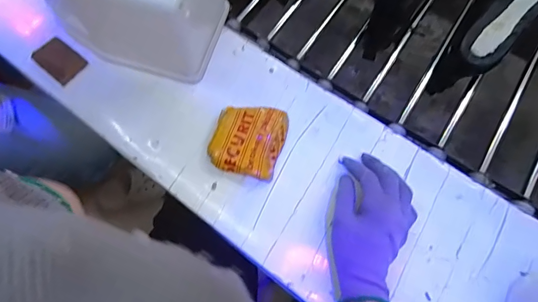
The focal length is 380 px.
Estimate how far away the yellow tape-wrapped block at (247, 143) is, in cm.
48.5
